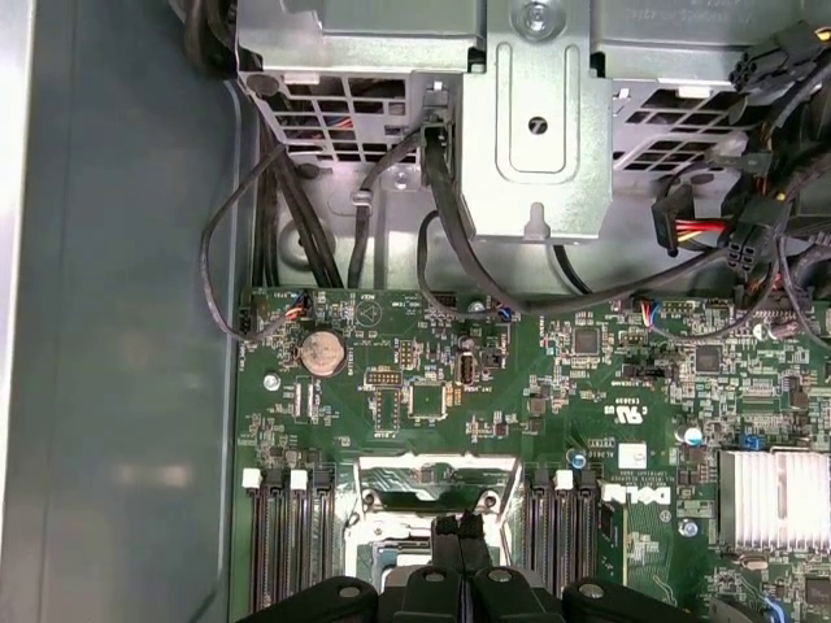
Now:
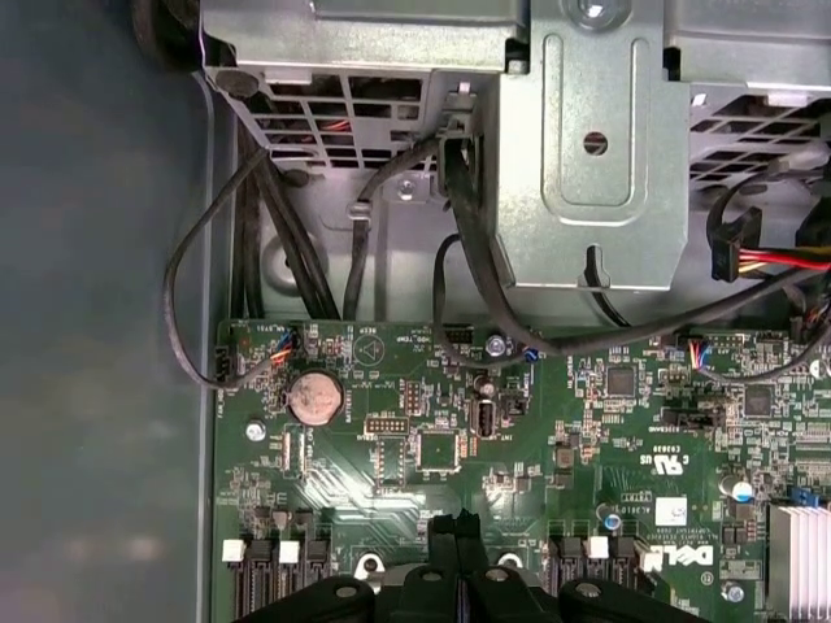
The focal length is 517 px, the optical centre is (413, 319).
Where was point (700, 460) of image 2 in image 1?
[657, 411]
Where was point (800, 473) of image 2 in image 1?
[747, 423]
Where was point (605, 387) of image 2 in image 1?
[573, 346]
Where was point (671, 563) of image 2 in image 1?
[633, 502]
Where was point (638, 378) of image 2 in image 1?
[601, 338]
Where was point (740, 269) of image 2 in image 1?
[679, 238]
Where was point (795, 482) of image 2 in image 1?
[742, 431]
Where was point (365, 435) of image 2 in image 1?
[365, 386]
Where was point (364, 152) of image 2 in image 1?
[364, 146]
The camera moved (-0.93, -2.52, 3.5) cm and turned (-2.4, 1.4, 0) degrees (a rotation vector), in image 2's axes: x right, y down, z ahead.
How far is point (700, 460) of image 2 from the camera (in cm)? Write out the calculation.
Match in image 1: (657, 411)
Lens distortion: small
Corrected for the turn = (657, 411) rotated by (2.4, -1.4, 0) degrees = (640, 388)
Parallax in y = 388 - 460 = -72 px
Pixels from centre = 388 - 319 = 69 px
Depth = (focal length * move down - pixels from centre * move ahead) / parallax = (517 * (-2.52) - 69 * 3.5) / (-72) = (-1302.84 - 241.5) / (-72) = -1544.34 / (-72) = 21.4 cm
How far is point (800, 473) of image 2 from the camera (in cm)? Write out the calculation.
Match in image 1: (747, 423)
Lens distortion: small
Corrected for the turn = (747, 423) rotated by (2.4, -1.4, 0) degrees = (727, 399)
Parallax in y = 399 - 473 = -74 px
Pixels from centre = 399 - 319 = 80 px
Depth = (focal length * move down - pixels from centre * move ahead) / parallax = (517 * (-2.52) - 80 * 3.5) / (-74) = (-1302.84 - 280) / (-74) = -1582.84 / (-74) = 21.4 cm
